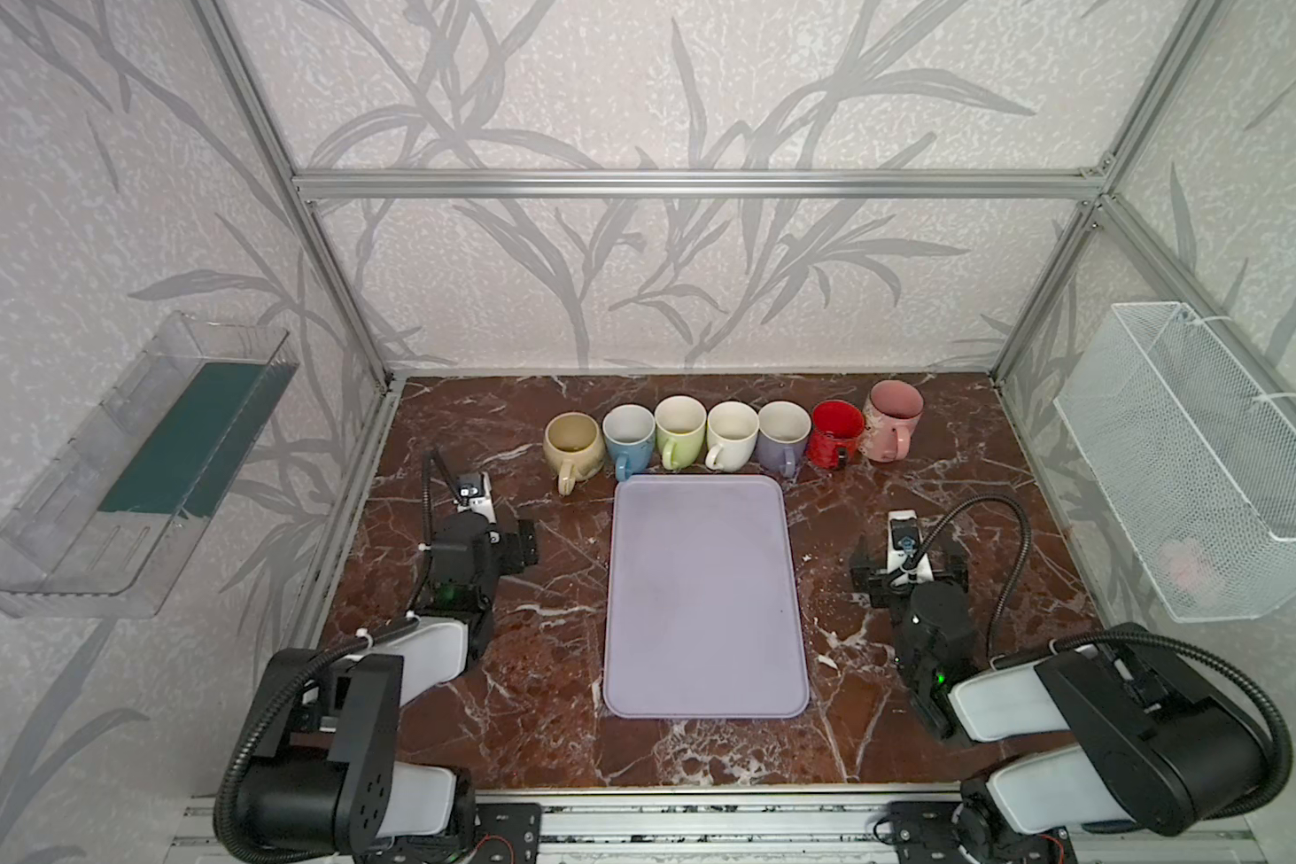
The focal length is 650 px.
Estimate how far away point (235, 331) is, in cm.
87.4
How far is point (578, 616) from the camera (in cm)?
93.6
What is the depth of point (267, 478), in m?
0.943
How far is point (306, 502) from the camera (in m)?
1.038
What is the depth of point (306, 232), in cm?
100.1
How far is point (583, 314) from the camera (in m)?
1.184
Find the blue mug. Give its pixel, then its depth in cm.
(628, 429), 106.4 cm
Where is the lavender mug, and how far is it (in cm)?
(784, 425), 107.9 cm
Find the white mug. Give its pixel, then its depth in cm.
(732, 426), 107.6 cm
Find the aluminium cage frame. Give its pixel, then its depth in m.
(310, 185), 0.959 m
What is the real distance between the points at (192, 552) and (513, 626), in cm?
41.5
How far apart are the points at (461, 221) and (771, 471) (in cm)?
64.4
